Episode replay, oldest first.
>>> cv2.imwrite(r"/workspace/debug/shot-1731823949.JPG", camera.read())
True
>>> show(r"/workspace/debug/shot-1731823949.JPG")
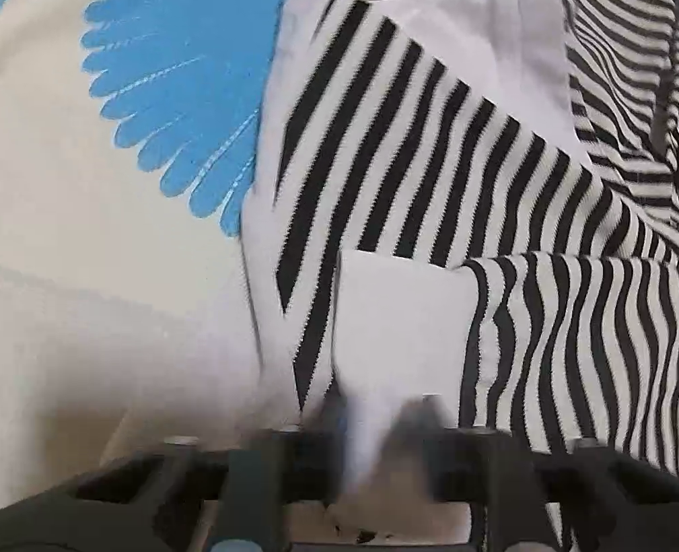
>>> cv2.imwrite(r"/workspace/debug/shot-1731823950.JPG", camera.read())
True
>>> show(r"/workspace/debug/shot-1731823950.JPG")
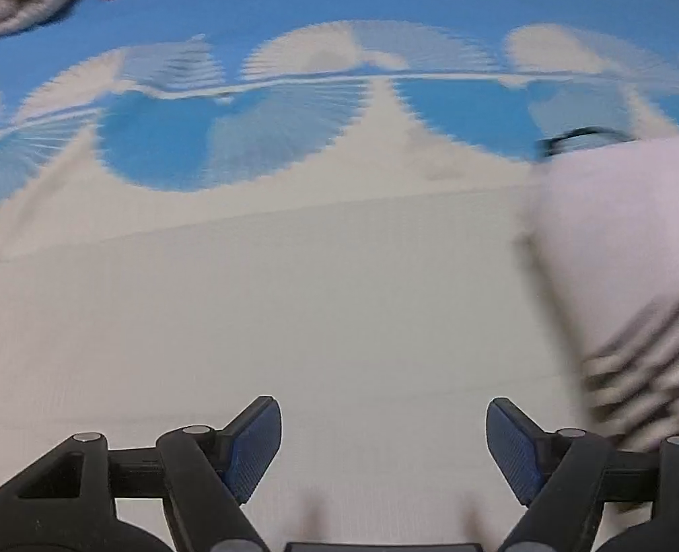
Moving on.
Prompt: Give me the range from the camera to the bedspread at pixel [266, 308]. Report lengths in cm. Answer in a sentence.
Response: The bedspread at pixel [266, 308] is at a depth of 30.8 cm.

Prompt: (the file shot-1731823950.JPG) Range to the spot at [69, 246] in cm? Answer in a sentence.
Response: From the lens, the spot at [69, 246] is about 35.1 cm away.

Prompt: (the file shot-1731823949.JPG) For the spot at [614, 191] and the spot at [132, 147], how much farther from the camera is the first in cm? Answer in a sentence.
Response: The range offset of the spot at [614, 191] beyond the spot at [132, 147] is 7.8 cm.

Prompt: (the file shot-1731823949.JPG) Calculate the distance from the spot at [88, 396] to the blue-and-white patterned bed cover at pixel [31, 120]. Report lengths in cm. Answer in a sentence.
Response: From the spot at [88, 396] to the blue-and-white patterned bed cover at pixel [31, 120] it is 11.5 cm.

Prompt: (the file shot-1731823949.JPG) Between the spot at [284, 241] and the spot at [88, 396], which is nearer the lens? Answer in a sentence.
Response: From the camera's viewpoint, the closer of the spot at [88, 396] and the spot at [284, 241] is the spot at [88, 396].

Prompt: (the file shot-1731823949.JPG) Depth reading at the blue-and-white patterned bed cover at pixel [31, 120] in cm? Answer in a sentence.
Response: The camera is separated from the blue-and-white patterned bed cover at pixel [31, 120] by 17.3 cm.

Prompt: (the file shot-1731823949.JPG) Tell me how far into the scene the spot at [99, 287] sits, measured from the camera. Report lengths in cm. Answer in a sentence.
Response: The spot at [99, 287] lies at roughly 16.8 cm from the camera.

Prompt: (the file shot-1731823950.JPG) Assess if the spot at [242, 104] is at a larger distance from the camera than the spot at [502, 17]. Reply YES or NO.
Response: NO.

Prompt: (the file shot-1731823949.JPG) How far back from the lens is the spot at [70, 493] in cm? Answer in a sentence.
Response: From where the picture was taken, the spot at [70, 493] is about 7.1 cm away.

